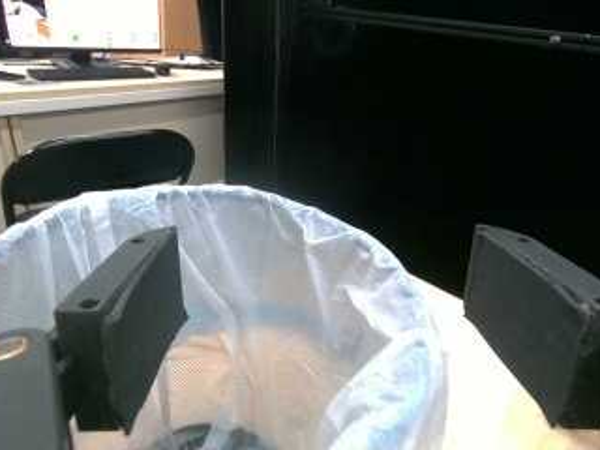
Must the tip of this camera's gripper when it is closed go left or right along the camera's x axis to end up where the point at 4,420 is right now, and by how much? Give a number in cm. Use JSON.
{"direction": "left", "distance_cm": 4.1}

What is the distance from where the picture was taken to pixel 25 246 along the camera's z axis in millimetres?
224

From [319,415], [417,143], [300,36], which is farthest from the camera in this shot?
[300,36]

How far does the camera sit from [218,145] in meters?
1.909

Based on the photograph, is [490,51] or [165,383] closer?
[165,383]

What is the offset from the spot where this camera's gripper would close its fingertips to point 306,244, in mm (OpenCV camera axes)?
(-1, 6, 174)

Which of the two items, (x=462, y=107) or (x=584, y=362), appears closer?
(x=584, y=362)

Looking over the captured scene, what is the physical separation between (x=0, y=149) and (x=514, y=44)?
151.3 centimetres

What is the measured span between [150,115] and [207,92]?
29.2cm

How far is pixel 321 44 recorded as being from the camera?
1.458 m

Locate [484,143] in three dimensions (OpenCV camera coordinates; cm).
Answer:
(55.0, -24.4, 123.3)

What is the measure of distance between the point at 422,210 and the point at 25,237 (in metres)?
1.323

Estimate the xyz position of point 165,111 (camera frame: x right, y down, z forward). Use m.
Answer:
(-0.546, -0.461, 1.631)

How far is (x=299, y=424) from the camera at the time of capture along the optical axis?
0.348m

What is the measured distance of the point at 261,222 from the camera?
30.7cm

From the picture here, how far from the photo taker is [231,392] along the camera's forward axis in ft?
1.249

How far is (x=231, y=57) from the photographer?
1.425m

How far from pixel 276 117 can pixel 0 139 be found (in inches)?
36.75

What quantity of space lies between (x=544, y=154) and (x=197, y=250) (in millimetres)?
1146

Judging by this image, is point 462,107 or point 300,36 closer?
point 462,107

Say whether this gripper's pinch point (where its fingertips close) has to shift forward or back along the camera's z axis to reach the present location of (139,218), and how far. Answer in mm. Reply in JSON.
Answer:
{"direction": "forward", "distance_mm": 167}

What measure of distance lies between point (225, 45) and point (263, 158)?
17.42 inches

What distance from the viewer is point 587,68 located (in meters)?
1.038

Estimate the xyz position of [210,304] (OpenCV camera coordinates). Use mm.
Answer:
(-74, 66, 333)

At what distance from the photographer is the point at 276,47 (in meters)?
1.467

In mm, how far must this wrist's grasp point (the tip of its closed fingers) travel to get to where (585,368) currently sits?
64

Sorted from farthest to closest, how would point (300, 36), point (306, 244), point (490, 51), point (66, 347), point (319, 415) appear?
point (300, 36)
point (490, 51)
point (319, 415)
point (306, 244)
point (66, 347)
